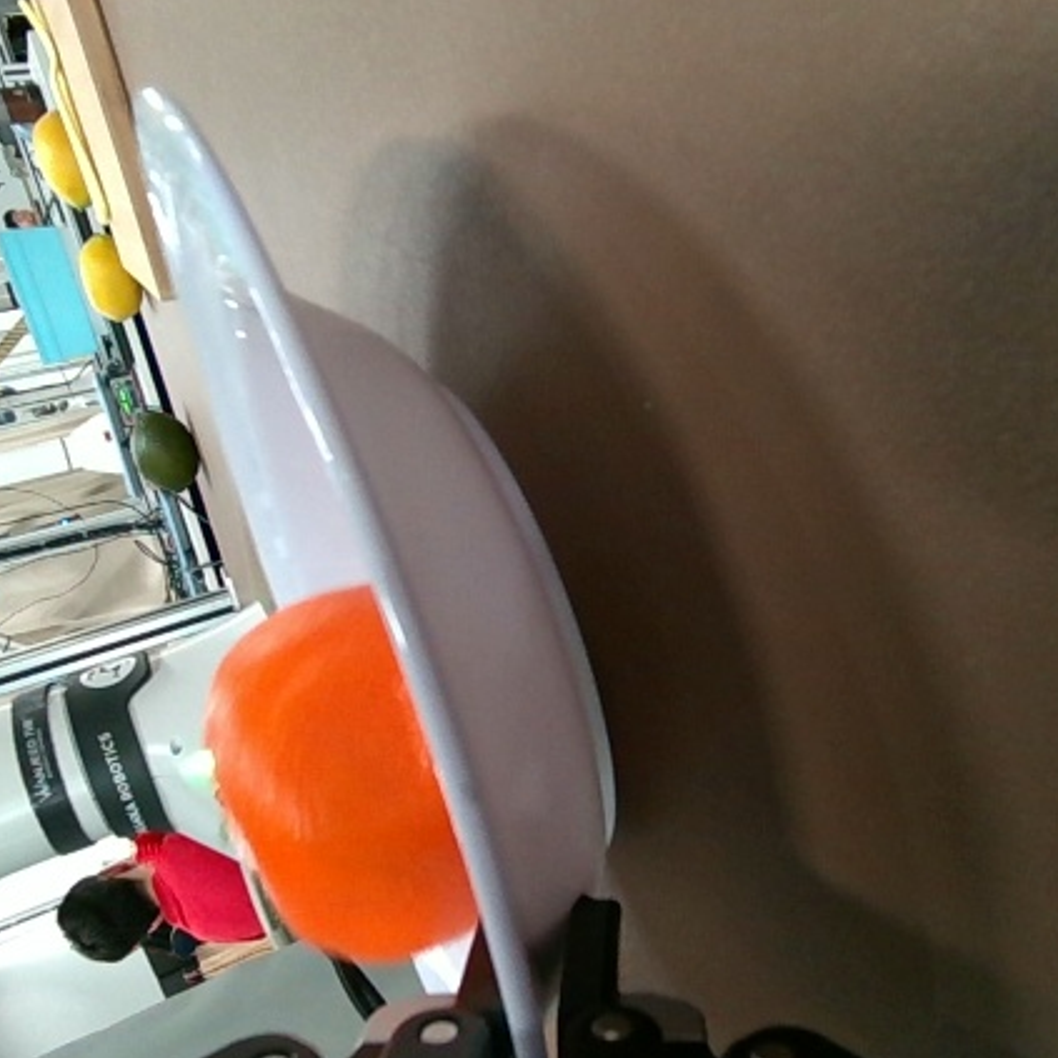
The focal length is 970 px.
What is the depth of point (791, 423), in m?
0.109
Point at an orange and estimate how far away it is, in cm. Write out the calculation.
Position in the image: (313, 731)
Opposite edges: (272, 620), (388, 958)
Apparent size = sqrt((388 - 272)^2 + (958 - 620)^2) = 357 px
Actual size ≈ 6.5 cm
Distance from the camera = focal length * actual size / apparent size = 970 * 6.5 / 357 = 17.7 cm
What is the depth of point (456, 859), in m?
0.164
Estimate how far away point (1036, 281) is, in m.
0.076
